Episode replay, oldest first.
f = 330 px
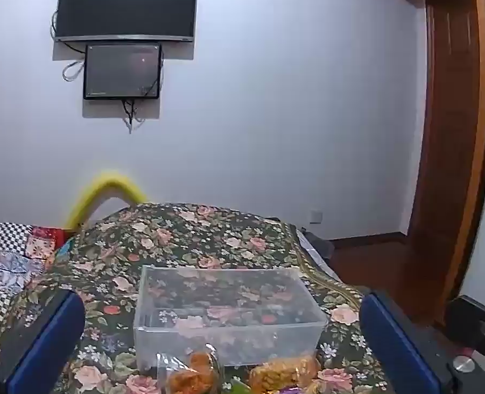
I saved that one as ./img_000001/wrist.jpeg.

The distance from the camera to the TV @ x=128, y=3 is one hundred forty-one centimetres.
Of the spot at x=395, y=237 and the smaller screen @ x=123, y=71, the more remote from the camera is the spot at x=395, y=237.
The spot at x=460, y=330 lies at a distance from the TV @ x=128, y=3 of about one hundred seventy-nine centimetres.
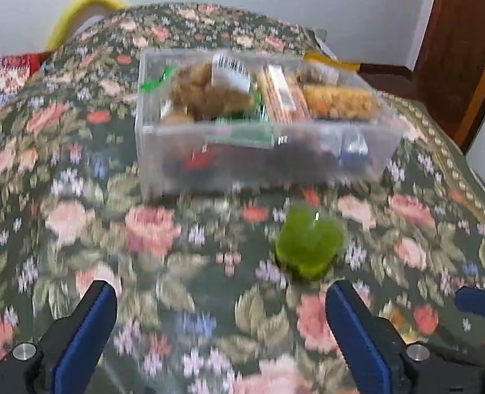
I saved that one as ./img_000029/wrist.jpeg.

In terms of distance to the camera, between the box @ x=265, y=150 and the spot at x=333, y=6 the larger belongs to the spot at x=333, y=6.
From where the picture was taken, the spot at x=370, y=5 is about one hundred seventy-four centimetres away.
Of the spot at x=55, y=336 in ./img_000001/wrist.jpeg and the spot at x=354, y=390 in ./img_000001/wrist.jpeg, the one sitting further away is the spot at x=354, y=390 in ./img_000001/wrist.jpeg.
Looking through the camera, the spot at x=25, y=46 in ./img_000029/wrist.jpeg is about one hundred twenty-four centimetres away.
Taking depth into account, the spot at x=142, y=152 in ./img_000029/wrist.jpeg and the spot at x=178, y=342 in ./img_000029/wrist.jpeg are fourteen centimetres apart.
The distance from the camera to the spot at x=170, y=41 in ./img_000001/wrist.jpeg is one hundred sixty centimetres.
